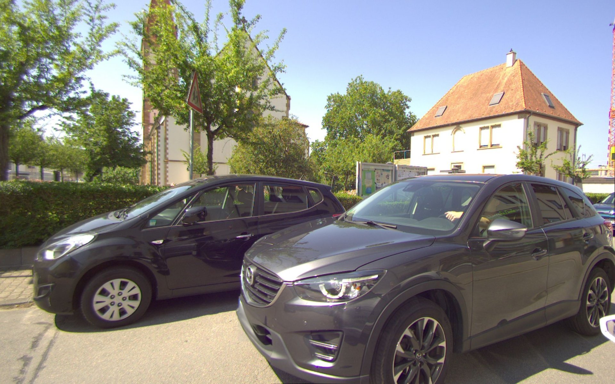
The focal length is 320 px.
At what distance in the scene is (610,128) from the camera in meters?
57.9

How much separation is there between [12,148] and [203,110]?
17178mm

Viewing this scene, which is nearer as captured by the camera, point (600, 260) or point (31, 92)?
point (600, 260)

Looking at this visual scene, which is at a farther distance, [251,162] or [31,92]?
[251,162]

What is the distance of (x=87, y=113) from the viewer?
34926 millimetres

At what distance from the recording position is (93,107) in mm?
34875

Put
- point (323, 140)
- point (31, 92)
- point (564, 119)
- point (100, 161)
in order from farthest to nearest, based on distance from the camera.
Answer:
point (323, 140) → point (100, 161) → point (564, 119) → point (31, 92)

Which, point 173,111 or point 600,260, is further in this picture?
point 173,111

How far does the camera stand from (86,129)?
34.9 metres

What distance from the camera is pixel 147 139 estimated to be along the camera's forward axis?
153 feet

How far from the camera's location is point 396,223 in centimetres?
313

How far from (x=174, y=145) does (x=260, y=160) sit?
22193 mm

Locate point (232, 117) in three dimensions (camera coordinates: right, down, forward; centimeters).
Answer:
(-196, -187, 799)

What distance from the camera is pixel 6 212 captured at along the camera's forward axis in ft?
16.3

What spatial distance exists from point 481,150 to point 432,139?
5.77m

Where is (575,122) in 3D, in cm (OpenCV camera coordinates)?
(2567, -668, 3051)

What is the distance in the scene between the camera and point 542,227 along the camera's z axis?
9.89ft

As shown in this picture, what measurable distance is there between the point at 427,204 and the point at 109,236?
3.90 metres

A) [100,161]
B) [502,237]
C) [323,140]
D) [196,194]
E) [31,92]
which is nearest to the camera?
[502,237]

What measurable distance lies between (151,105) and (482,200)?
7181 mm

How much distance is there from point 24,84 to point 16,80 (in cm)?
17

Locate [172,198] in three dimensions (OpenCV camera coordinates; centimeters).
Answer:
(-157, 5, 361)

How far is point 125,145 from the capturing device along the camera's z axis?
37.5 m
